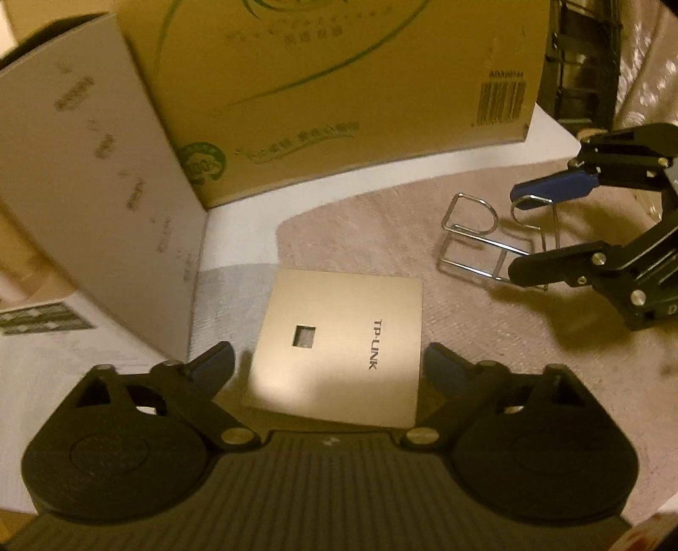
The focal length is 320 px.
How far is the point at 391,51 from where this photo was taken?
17.6 cm

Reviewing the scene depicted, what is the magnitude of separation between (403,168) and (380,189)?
0.034 m

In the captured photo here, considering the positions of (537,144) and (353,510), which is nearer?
(353,510)

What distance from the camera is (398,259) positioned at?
198 mm

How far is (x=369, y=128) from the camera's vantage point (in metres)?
0.225

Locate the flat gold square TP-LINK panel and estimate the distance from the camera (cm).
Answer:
[339,343], 16.0 cm

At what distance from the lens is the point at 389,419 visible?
13.5 cm

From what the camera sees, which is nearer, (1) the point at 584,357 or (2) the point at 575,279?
(2) the point at 575,279

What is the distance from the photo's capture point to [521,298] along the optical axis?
0.170 m

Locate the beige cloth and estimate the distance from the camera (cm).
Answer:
(494,328), 16.2 cm

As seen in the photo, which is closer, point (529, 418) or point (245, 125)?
point (529, 418)

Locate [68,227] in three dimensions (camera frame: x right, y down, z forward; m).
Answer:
(-0.103, -0.016, 0.091)

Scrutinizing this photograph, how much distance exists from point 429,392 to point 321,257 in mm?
107

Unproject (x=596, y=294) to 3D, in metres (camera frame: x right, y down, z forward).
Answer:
(0.183, 0.018, 0.161)

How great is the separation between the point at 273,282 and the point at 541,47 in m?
0.296

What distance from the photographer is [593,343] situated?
5.65 inches

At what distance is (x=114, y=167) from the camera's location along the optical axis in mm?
124

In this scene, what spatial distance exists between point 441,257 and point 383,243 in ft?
0.129

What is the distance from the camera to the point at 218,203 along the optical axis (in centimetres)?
24.8
